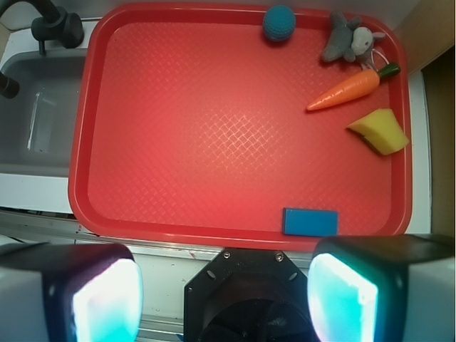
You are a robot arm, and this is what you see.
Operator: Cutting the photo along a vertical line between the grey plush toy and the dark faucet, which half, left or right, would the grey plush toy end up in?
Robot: Right.
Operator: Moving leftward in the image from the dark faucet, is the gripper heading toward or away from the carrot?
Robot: Away from.
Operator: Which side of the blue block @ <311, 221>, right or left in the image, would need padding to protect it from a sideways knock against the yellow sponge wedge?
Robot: Right.
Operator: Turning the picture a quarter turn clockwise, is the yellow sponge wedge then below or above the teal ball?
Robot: Below.
